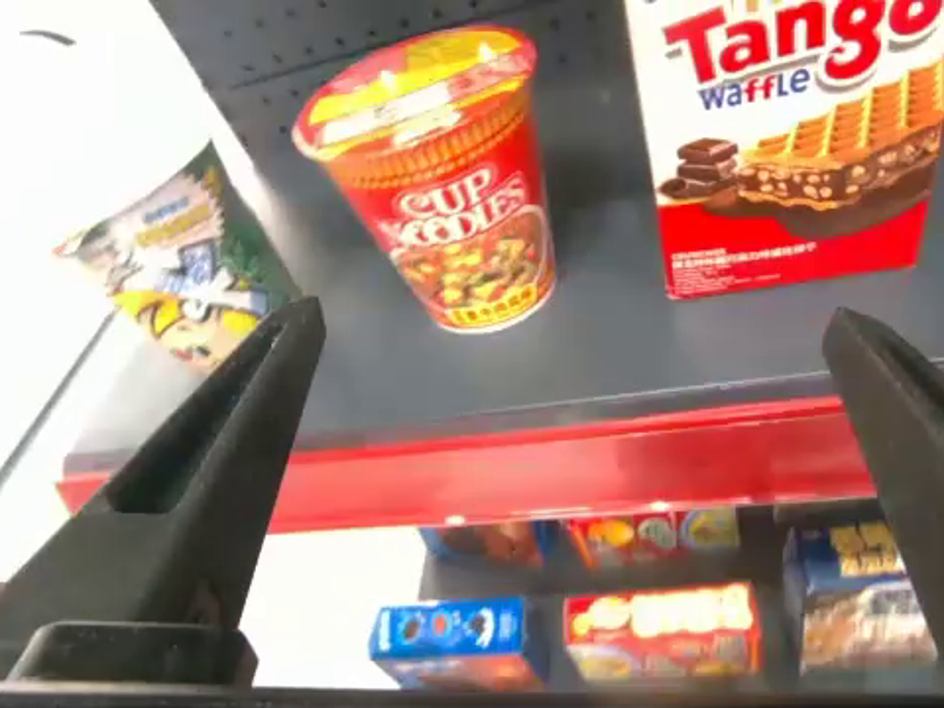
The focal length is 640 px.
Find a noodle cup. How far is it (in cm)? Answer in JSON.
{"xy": [455, 177], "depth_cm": 23.0}
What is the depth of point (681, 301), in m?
0.275
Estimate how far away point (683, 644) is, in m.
0.517
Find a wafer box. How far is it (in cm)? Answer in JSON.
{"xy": [799, 136], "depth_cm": 21.5}
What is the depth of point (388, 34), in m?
0.453
